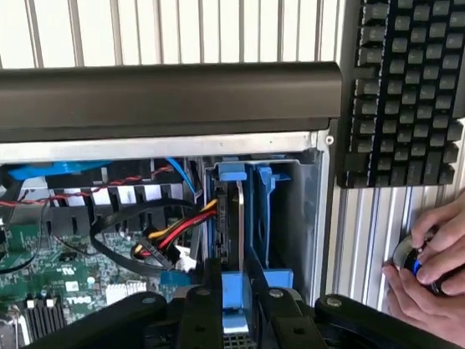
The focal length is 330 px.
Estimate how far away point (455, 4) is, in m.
0.31
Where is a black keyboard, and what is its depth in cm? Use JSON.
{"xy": [409, 82], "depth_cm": 31.9}
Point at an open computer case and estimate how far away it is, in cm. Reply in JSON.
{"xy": [140, 100], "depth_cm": 17.2}
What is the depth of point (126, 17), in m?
0.33
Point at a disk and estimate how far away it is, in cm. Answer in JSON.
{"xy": [232, 223], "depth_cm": 21.5}
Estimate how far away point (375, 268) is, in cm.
41.3
